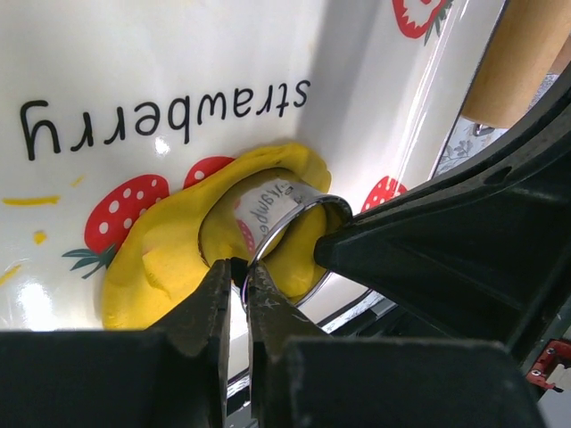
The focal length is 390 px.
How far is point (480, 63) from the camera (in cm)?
22.3
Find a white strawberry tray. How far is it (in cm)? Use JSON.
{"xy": [21, 89], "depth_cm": 9.3}
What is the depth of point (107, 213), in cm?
12.7
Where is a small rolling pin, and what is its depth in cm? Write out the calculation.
Position in the image: (536, 24)
Edges: (489, 44), (549, 69)
Size in the image = sqrt((549 - 489)^2 + (69 - 44)^2) = 65 px
Physical size: about 3.7 cm
Distance from the camera = focal length * physical size / size in the image = 390 * 3.7 / 65 = 22.2 cm
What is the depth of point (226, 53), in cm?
12.3
